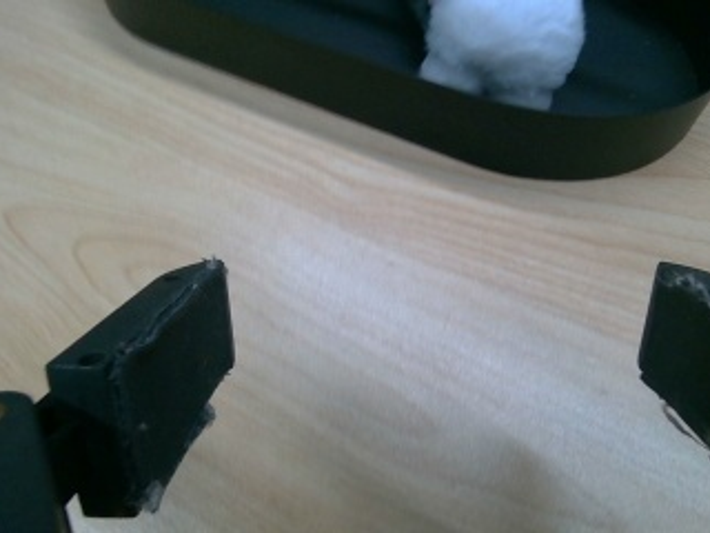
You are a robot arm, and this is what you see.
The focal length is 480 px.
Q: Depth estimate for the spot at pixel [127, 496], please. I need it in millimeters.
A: Estimated at 67 millimeters.
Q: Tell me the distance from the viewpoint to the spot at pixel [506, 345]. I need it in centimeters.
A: Roughly 13.6 centimeters from the viewpoint.
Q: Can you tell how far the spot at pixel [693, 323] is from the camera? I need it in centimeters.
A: Roughly 7.4 centimeters from the viewpoint.
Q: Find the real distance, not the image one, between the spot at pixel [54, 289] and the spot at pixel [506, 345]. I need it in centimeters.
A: ~13.5 centimeters
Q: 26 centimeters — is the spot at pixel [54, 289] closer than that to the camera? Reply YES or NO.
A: YES
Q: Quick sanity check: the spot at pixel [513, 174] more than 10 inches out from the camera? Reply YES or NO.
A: NO
